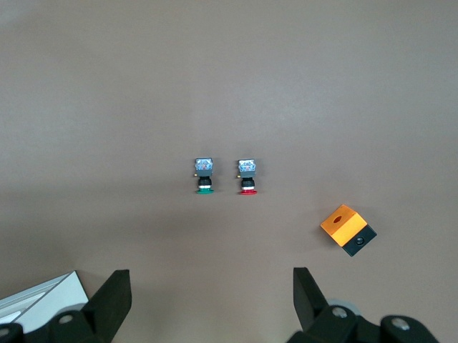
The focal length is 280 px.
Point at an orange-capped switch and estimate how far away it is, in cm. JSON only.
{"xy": [347, 228], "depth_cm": 56.5}
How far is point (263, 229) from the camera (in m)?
0.646
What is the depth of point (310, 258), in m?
0.655
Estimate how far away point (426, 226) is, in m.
0.639
